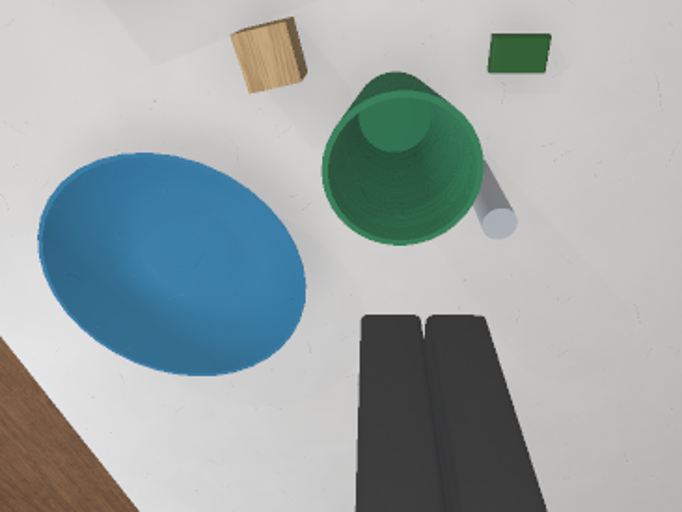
Sideways move to line up with the cube located at <271, 54>, please.
Left by 0.065m.
In the direction the fingers point, how far is the cylinder ahead of the jaws?
0.172m.
How far must you still advance to be level with the spot at <548, 237>?
0.254m.
In a straight line, how far is the block located at <518, 53> from the fingertips?
0.255m.
L/R offset to the bowl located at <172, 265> from the tips?
Left by 0.163m.
The cube located at <271, 54>: how far in front of the fingers, along the direction the hand points?
0.224m.
